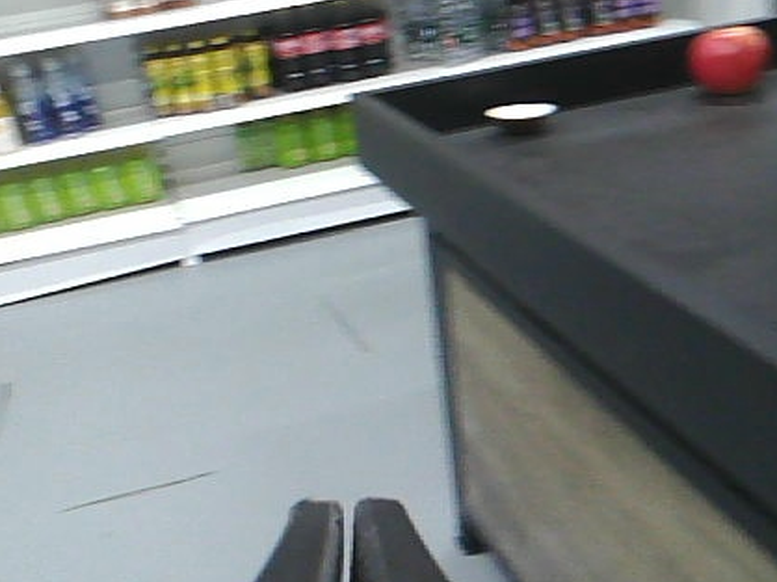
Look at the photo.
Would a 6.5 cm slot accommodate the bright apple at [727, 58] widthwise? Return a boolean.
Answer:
false
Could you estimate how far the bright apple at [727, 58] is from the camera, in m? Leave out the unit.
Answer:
1.233
